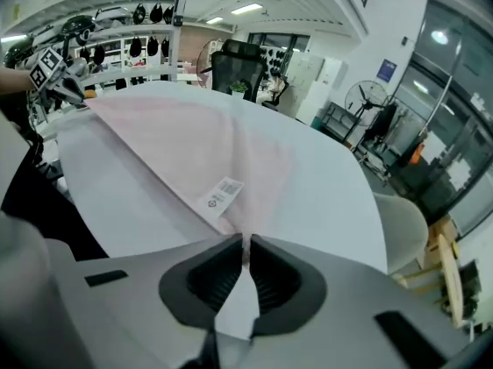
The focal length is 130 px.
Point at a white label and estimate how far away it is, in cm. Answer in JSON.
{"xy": [214, 202], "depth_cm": 17.1}
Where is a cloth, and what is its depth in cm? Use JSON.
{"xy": [193, 145], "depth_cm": 24.3}
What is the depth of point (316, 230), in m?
0.193
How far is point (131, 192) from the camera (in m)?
0.165
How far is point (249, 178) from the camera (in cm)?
23.6
